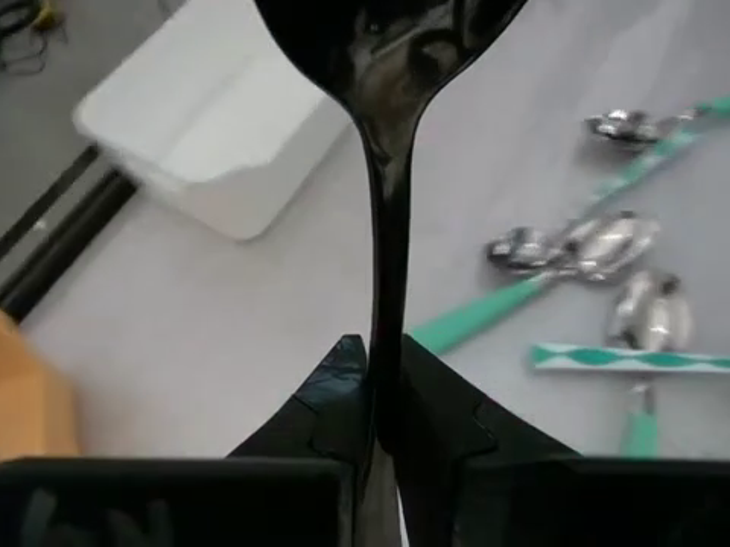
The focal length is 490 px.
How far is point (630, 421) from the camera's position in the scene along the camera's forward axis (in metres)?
0.27

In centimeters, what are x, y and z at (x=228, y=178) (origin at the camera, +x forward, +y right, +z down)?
(29.3, -8.3, -5.8)

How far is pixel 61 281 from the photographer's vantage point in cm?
35.6

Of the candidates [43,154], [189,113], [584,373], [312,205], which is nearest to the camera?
[584,373]

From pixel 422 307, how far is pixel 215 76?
0.887 feet

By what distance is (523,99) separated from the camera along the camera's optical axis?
0.39m

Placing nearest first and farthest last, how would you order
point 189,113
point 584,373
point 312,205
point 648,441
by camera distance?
point 648,441 → point 584,373 → point 312,205 → point 189,113

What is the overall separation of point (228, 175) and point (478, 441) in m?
0.26

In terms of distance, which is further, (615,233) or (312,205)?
(312,205)

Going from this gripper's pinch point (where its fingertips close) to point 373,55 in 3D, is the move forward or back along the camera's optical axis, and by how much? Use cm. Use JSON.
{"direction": "back", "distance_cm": 4.0}

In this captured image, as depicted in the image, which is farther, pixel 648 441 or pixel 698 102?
pixel 698 102

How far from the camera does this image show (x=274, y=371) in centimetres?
30.7

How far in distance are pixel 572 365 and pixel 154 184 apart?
0.967 ft

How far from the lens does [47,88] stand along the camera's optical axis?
1953 millimetres

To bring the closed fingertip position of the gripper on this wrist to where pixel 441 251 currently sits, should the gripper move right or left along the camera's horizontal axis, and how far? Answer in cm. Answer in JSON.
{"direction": "right", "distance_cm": 5.1}

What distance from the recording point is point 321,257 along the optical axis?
13.56 inches

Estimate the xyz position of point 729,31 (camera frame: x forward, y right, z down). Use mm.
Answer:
(404, 278, -186)

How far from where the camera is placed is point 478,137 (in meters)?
0.38

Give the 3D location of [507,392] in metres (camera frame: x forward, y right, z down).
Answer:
(0.289, 0.080, 0.068)

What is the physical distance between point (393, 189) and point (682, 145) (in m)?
0.35

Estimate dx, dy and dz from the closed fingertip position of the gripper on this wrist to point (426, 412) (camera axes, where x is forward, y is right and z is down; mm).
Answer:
(-39, 9, 0)

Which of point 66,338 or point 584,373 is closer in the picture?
point 584,373

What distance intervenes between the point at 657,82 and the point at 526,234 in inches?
7.03

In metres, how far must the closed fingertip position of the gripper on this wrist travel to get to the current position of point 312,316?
0.22

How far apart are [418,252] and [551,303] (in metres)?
0.09

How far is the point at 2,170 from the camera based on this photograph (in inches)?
68.32

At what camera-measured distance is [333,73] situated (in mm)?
71
